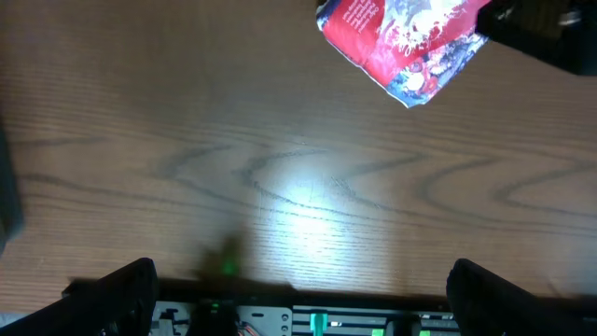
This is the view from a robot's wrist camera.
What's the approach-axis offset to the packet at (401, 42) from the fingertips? 199 millimeters
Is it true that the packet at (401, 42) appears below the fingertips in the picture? no
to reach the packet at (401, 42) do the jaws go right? yes
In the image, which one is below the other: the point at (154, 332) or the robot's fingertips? the point at (154, 332)
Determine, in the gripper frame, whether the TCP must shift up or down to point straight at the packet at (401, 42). up
